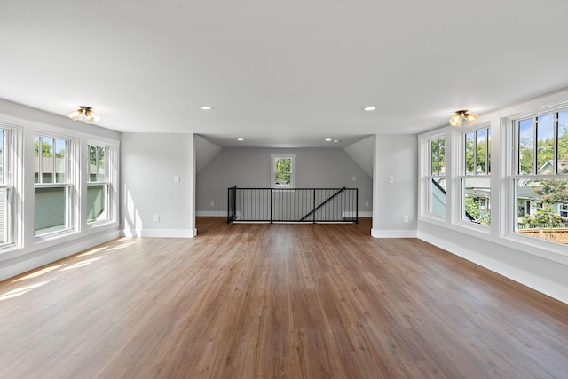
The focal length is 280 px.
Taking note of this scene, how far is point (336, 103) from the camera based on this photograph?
355 cm

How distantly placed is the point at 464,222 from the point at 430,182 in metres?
1.22

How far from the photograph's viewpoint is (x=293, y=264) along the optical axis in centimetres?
411

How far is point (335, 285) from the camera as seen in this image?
329cm

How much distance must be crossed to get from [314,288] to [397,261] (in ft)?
5.66

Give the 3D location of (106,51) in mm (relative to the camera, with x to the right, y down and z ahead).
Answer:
(-1312, -1020, 2092)

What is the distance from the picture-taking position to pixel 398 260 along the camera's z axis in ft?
14.2

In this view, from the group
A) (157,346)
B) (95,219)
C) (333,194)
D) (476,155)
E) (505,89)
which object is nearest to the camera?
(157,346)

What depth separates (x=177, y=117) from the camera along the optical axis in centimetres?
445

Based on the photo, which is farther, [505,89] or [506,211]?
[506,211]

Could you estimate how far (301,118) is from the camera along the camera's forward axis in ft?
14.6

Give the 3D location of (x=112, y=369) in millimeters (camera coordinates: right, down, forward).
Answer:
(-1093, 1146, 1806)

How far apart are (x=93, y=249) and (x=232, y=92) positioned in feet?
12.6

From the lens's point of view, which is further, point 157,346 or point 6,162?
point 6,162

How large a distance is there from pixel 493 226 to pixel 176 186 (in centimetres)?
553

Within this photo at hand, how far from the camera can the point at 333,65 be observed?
235 centimetres

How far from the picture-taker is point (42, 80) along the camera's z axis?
2.72 metres

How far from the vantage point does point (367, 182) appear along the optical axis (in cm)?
931

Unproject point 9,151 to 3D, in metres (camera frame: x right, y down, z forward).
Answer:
(-3.50, -0.49, 3.62)

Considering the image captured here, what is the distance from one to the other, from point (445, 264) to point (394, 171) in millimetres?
2392

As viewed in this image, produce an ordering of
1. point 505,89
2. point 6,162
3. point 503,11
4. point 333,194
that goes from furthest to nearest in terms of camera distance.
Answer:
point 333,194, point 6,162, point 505,89, point 503,11

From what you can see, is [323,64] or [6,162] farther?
[6,162]

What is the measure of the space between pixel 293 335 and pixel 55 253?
404 cm
